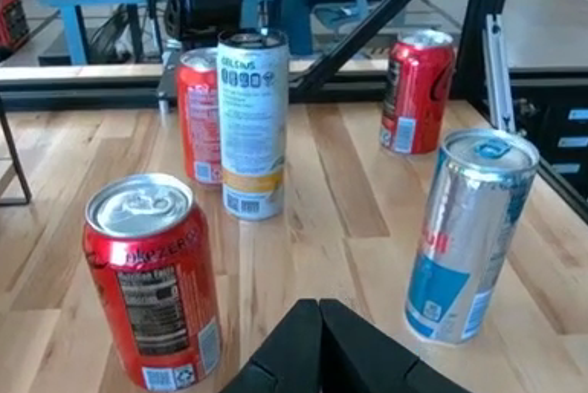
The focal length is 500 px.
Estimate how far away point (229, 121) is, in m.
0.404
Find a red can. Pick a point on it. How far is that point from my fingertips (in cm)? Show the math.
Where the fingertips would meet: at (321, 323), depth: about 11.0 cm
Red can: at (422, 54), depth: about 48.7 cm
Forward = object depth - fingertip depth = 48.7 - 11.0 = 37.7 cm
Right of the fingertips: about 13.5 cm
Down from the fingertips: about -19.9 cm
Distance = sqrt(forward^2 + right^2 + down^2) = sqrt(37.7^2 + 13.5^2 + (-19.9)^2) = 44.7 cm
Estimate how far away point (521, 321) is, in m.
0.354
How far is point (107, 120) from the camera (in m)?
0.641
